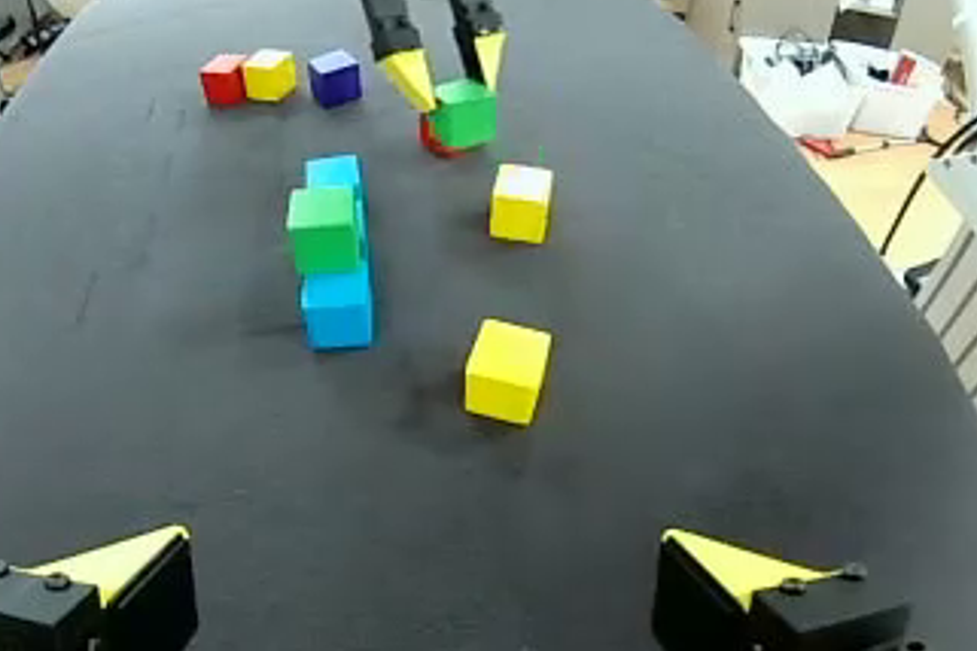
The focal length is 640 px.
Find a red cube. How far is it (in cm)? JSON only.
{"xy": [226, 71], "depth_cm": 45.9}
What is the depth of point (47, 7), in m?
1.973
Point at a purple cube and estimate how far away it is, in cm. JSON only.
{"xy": [336, 71], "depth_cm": 44.7}
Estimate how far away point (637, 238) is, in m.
0.359
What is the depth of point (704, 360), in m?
0.299
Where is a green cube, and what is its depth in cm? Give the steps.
Pixel: (321, 223)
Opposite edges: (320, 186), (328, 271)
Apparent size = sqrt((328 - 320)^2 + (271 - 186)^2) = 85 px
Physical size ≈ 4.1 cm
Depth = focal length * physical size / apparent size = 640 * 4.1 / 85 = 30.9 cm
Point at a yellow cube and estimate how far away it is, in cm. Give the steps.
Pixel: (509, 354)
Opposite edges: (494, 418), (516, 327)
Apparent size = sqrt((516 - 494)^2 + (418 - 327)^2) = 94 px
Physical size ≈ 4.1 cm
Depth = focal length * physical size / apparent size = 640 * 4.1 / 94 = 27.9 cm
